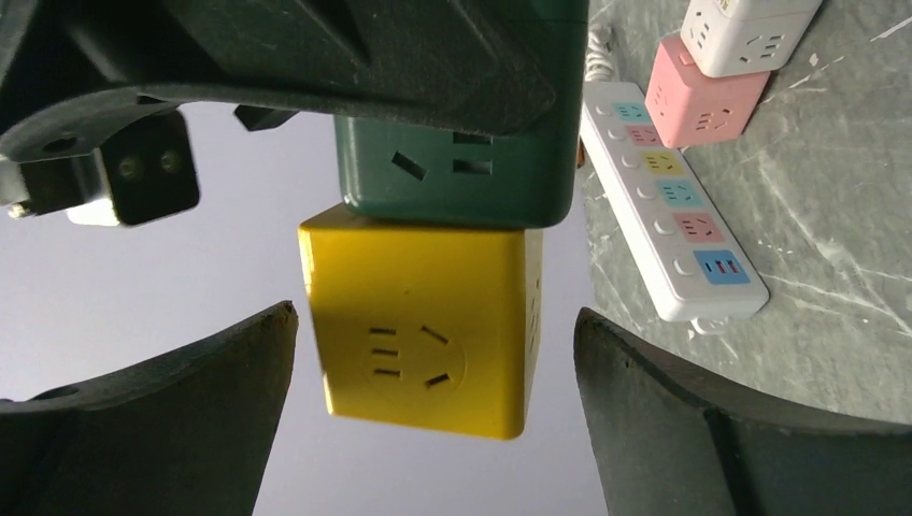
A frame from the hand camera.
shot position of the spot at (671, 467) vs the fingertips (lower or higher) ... Lower
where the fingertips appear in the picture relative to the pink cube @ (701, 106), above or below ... Below
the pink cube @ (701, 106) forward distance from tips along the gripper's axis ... 21.6 cm
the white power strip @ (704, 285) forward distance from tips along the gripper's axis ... 12.3 cm
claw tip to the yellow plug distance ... 3.6 cm
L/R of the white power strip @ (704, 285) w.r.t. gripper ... Right
